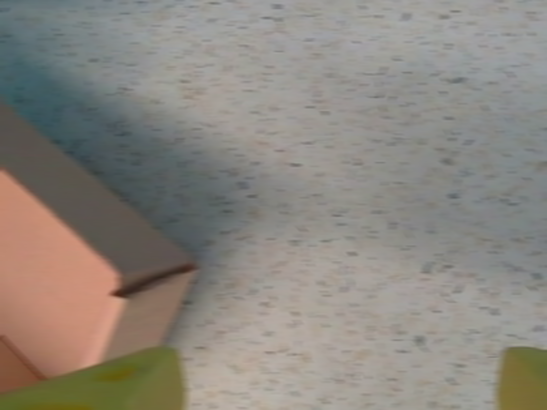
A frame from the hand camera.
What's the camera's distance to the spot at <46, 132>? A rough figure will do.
~30 cm
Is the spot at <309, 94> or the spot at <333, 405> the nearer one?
The spot at <333, 405>
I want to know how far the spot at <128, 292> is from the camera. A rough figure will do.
~18 cm
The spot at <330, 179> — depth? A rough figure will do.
~25 cm
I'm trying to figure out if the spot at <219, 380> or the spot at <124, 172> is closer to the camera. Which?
The spot at <219, 380>
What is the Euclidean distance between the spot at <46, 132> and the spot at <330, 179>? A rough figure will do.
~16 cm
